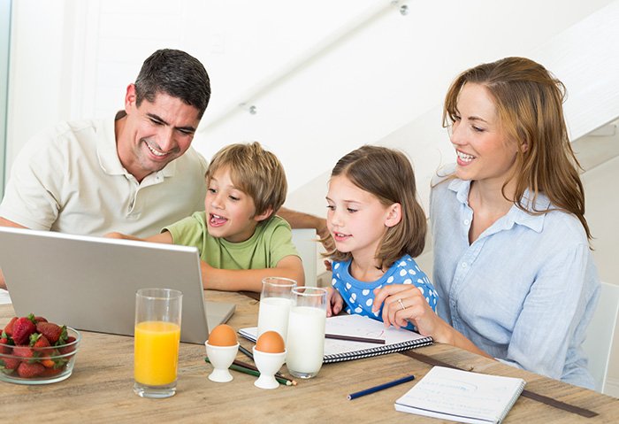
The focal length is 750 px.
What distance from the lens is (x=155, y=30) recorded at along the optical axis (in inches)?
170

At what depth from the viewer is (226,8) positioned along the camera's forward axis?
13.8 ft

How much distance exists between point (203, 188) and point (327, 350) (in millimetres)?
1280

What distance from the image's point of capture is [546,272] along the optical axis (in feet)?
5.91

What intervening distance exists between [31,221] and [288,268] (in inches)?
30.1

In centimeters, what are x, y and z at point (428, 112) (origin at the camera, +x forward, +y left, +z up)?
(314, -50, 41)

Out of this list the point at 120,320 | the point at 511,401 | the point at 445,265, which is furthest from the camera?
the point at 445,265

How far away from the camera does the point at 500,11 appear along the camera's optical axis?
371 centimetres

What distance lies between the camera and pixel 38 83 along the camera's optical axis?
4309 millimetres

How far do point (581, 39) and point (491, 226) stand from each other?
1.16 meters

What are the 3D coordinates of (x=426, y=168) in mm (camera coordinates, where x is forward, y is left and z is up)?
(3100, -485, 179)

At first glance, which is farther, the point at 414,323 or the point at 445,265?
the point at 445,265

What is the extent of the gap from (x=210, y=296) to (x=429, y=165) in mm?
1411

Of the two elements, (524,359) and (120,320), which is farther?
(524,359)

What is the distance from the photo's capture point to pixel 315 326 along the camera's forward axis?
129 cm

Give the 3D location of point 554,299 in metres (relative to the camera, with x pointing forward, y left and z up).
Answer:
(1.77, -0.58, -0.21)

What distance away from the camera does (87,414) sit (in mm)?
1092

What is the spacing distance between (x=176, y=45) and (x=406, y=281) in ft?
9.46

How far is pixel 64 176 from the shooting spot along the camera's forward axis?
7.32 ft

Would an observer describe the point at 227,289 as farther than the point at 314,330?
Yes

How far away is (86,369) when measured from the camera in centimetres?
129

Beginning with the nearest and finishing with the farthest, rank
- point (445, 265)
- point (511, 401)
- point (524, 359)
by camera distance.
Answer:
1. point (511, 401)
2. point (524, 359)
3. point (445, 265)

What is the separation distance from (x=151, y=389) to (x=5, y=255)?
19.2 inches
